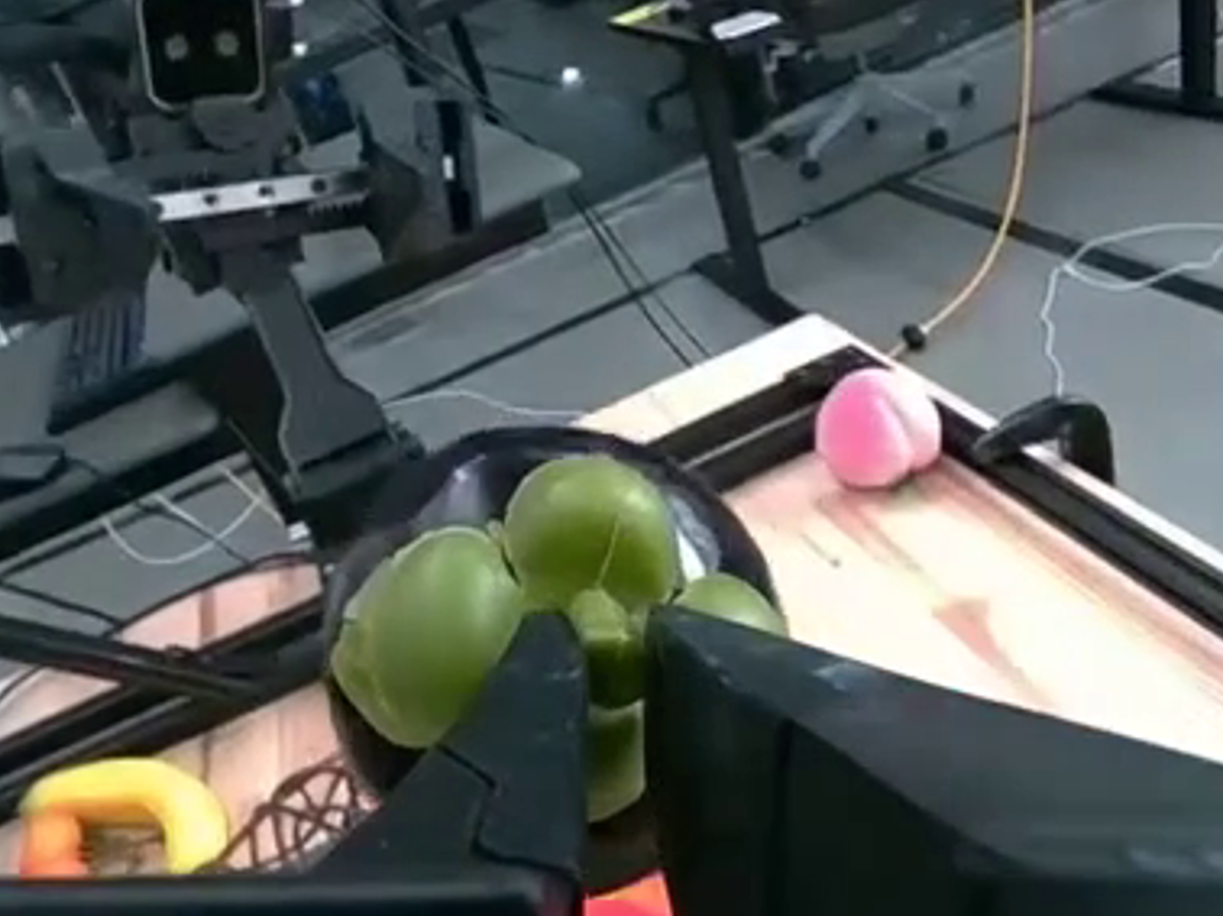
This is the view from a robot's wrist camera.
Operator: Rotating the picture 90 degrees counterclockwise, which would sit farther right, the pink ball or the banana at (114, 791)?
Robot: the banana
Operator: Would a line sliding down from the top of the photo reach the banana before the pink ball?
Robot: no
Operator: To give the banana more sideways clearance from the pink ball, which way should the banana be slid in the image, right or left?
Robot: left
Operator: To start with the leftmost of the two items in the image, which should the arm pick up, the pink ball or the banana?
Robot: the banana
